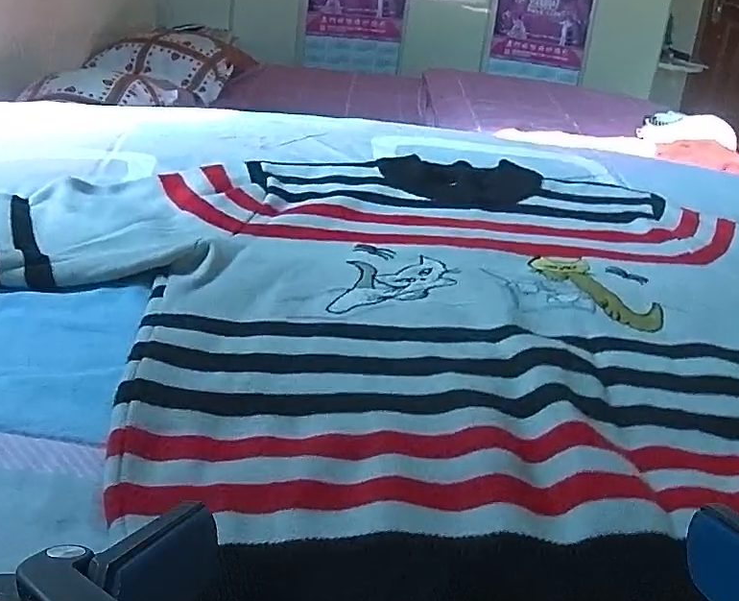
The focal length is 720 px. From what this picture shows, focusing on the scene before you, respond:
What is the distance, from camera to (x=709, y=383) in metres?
0.409

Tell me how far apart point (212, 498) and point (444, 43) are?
2825mm

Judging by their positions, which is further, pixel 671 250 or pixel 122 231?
pixel 671 250

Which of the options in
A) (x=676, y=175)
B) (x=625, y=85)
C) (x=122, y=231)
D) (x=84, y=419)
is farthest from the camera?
(x=625, y=85)

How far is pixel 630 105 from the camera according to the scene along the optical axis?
2.251 m

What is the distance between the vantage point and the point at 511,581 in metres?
0.271

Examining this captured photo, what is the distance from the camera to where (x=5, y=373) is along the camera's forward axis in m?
0.361

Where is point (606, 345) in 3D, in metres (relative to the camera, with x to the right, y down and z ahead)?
(0.150, 0.028, 0.443)

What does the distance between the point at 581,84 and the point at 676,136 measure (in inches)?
49.04

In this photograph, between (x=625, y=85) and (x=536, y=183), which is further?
(x=625, y=85)

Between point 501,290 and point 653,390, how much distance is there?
0.427 ft

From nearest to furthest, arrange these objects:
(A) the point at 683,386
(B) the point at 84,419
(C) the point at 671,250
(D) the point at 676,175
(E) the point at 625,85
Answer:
(B) the point at 84,419 < (A) the point at 683,386 < (C) the point at 671,250 < (D) the point at 676,175 < (E) the point at 625,85

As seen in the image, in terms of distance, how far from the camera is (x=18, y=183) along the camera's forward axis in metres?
0.588

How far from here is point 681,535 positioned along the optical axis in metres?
0.295

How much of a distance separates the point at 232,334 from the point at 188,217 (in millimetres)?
167

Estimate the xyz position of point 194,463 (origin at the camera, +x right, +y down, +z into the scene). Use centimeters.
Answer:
(-8.1, 7.3, 31.9)

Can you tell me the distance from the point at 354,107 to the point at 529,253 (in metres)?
1.563

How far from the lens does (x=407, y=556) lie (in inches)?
11.05

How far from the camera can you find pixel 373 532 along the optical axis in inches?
11.45

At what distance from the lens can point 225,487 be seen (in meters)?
0.307

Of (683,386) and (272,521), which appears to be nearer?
(272,521)

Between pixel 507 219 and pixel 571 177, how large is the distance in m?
0.158

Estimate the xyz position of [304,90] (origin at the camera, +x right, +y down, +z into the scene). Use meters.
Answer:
(-0.206, -0.639, 2.142)
